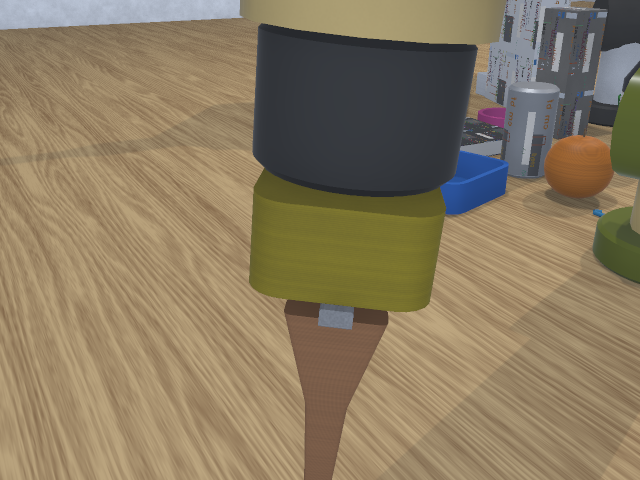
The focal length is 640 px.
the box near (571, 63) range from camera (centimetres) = 101.9
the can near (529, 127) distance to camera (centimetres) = 84.8
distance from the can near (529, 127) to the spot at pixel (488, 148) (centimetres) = 12.9
